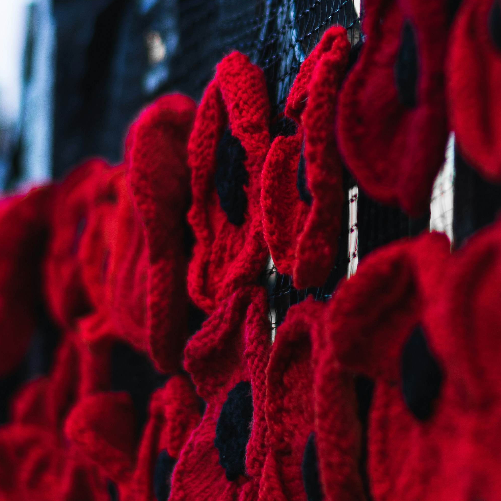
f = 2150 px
| range to the red wool flower @ <407, 398> (cm) | 55.8 |
| range to the spot at pixel <310, 5> (cm) | 69.3 |
| range to the black poppy center @ <235, 430> (cm) | 67.9 |
| range to the spot at pixel <169, 145> (cm) | 75.0 |
